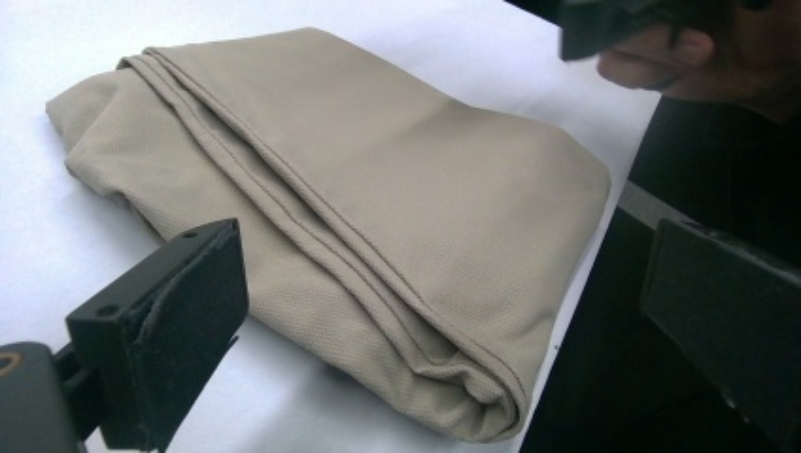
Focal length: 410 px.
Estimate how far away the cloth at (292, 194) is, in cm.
18.4
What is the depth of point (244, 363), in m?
0.139
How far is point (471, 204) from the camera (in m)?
0.187
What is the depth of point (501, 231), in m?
0.180
